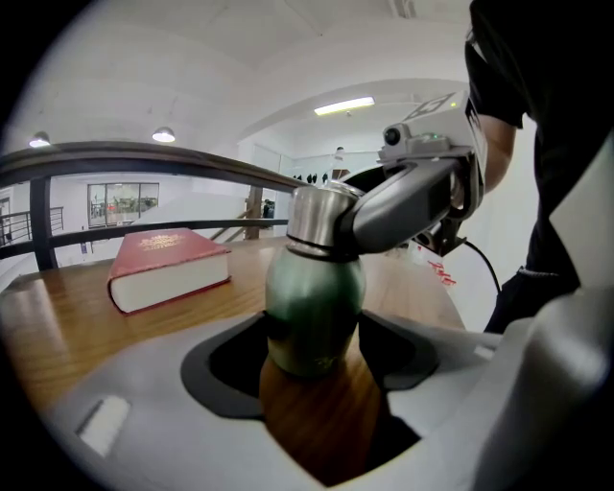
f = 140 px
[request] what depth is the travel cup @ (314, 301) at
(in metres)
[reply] 0.086 metres
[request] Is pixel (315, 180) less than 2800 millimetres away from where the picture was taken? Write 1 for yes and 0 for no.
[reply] 0
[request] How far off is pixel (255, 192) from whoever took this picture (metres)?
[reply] 2.048 metres
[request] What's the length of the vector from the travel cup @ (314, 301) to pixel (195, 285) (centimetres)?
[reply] 17.9 centimetres
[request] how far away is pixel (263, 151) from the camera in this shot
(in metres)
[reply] 3.106 metres
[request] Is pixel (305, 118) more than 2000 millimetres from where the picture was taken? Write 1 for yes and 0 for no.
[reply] 1
